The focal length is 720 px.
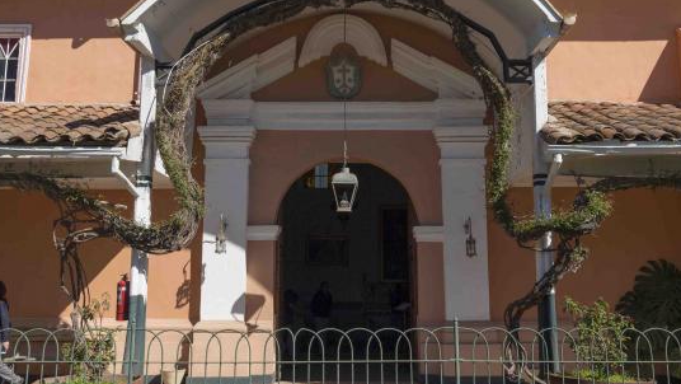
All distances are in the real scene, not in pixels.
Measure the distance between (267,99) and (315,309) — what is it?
5628 mm

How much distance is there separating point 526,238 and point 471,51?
97.6 inches

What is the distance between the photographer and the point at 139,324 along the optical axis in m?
9.10

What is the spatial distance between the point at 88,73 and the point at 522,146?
22.1 feet

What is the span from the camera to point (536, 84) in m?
9.07

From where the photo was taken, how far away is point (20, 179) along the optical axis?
29.2 feet

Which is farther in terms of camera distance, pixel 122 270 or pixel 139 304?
pixel 122 270

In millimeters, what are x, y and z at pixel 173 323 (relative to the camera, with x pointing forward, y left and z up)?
(10547, 2450, -1927)

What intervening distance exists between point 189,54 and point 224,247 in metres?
2.91

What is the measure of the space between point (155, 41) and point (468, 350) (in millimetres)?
6000

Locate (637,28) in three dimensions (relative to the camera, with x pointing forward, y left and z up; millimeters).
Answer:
(11239, -4686, 2580)

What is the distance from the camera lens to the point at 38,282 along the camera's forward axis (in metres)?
10.8

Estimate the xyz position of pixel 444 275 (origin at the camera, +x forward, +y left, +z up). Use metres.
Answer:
(10.57, -1.53, -1.22)

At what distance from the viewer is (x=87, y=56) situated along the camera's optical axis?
11255 mm

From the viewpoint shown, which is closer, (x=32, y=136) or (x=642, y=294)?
(x=32, y=136)

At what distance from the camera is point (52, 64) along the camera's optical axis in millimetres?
11275

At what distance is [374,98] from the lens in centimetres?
1100

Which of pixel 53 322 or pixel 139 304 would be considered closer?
pixel 139 304

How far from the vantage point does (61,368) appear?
995 cm

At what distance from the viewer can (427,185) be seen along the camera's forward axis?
10830 mm

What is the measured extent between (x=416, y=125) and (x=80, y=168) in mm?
4855
